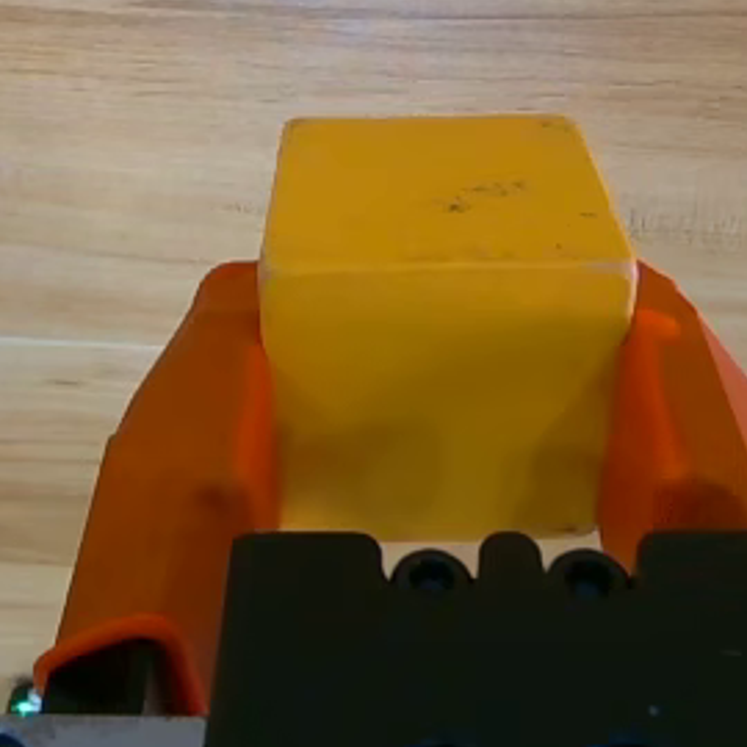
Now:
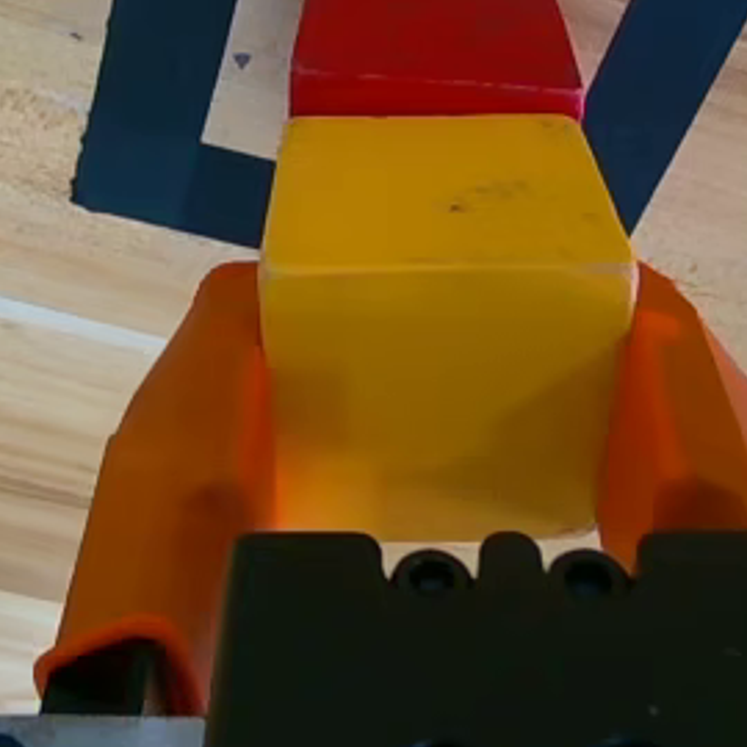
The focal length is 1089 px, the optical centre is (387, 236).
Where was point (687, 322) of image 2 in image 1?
on the gripper
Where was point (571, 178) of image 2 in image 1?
moved
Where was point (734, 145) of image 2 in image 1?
out of view
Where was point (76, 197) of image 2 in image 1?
out of view
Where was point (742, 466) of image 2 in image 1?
on the gripper
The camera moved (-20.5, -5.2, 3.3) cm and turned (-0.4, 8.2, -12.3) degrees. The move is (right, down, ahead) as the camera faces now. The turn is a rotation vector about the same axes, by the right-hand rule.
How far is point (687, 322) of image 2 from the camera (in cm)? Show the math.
In image 1: it moves with the camera, so can't triangulate
Depth by eye: about 12.3 cm
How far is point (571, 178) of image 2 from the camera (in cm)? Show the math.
In image 1: it moved, so can't triangulate
Depth by eye: about 13.0 cm
